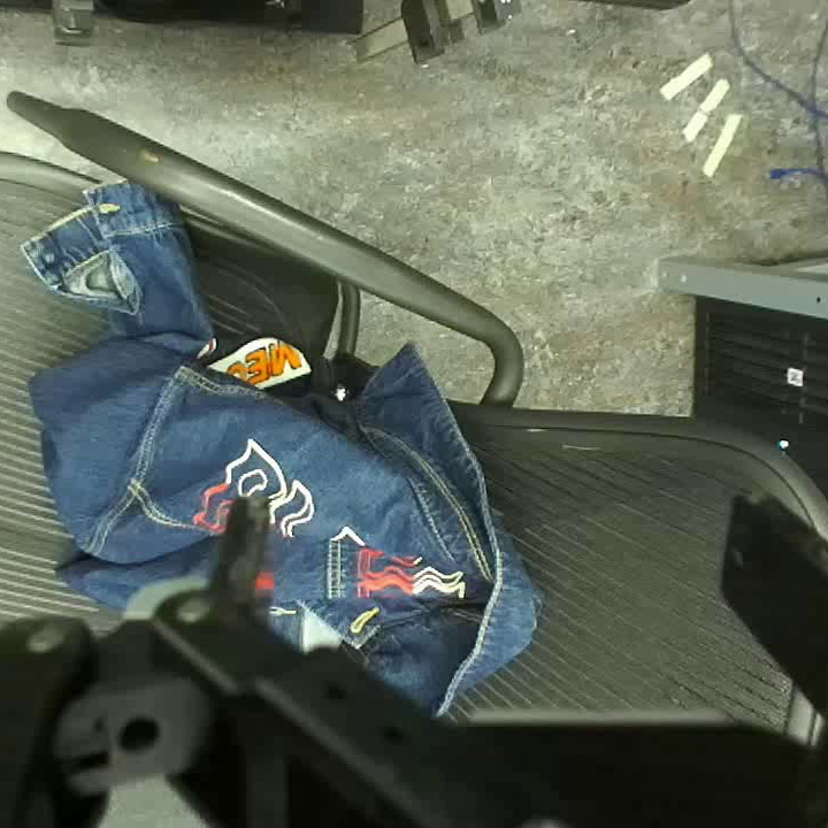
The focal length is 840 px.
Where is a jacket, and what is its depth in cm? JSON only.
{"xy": [306, 460], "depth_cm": 61.6}
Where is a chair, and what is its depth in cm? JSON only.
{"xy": [628, 530], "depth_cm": 56.7}
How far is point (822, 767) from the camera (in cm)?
7.7
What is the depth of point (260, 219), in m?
0.59
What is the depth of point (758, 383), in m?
1.42
